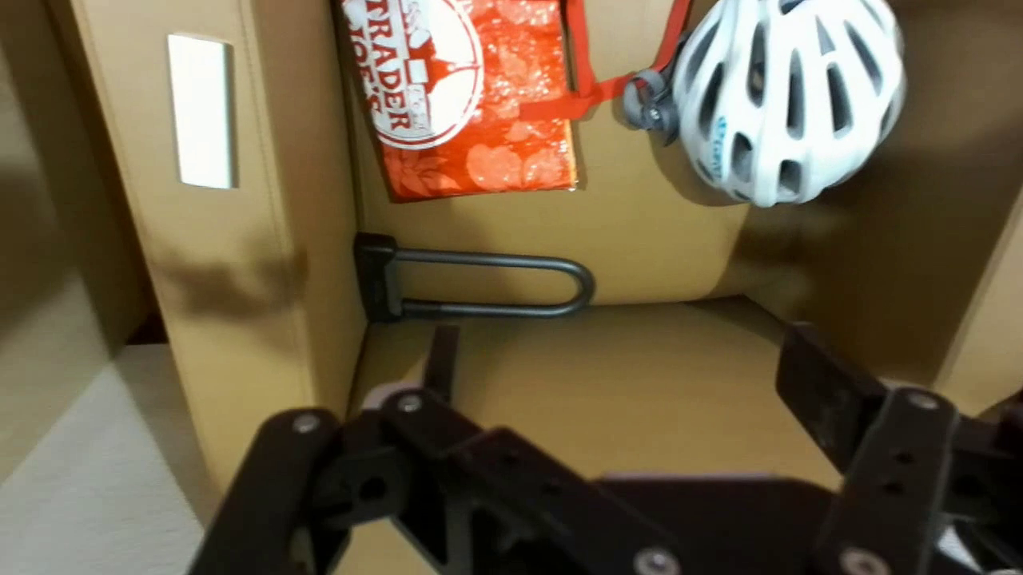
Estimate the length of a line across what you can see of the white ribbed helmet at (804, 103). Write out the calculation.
True size ~ 20.5 cm
Edges: (675, 103), (901, 103)
Size in pixels = 901 - 675 = 226 px
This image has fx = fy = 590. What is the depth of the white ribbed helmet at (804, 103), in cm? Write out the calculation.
Depth = focal length * true size / size in pixels = 590 * 20.5 / 226 = 53.5 cm
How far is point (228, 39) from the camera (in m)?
0.353
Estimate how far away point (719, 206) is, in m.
0.689
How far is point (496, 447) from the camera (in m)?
0.095
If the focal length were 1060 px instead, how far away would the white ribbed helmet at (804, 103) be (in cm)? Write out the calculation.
Depth = focal length * true size / size in pixels = 1060 * 20.5 / 226 = 96.2 cm
